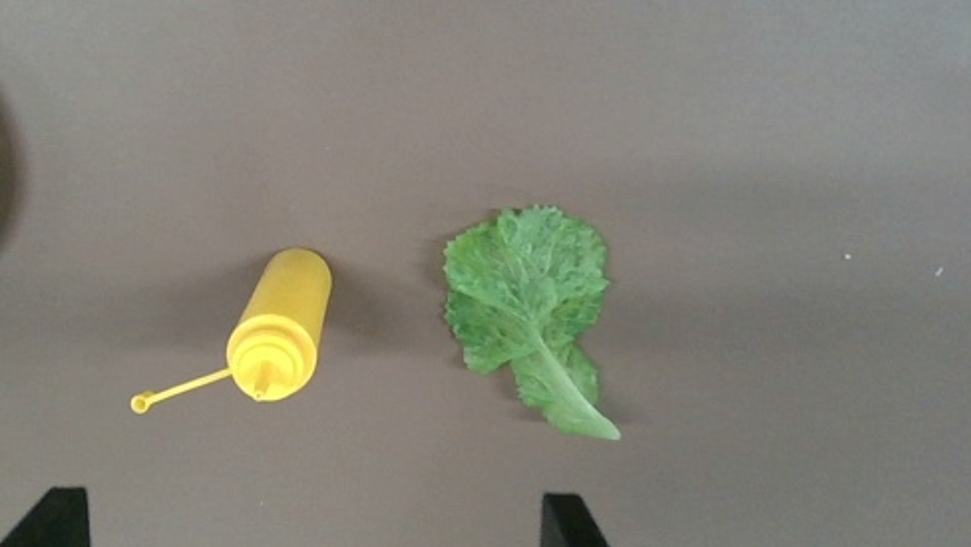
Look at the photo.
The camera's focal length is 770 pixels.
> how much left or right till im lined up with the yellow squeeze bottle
3.7 cm to the left
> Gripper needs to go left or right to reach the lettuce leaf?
Right
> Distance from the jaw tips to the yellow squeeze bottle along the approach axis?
Approximately 22.3 cm
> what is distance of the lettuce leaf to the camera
Approximately 51.2 cm
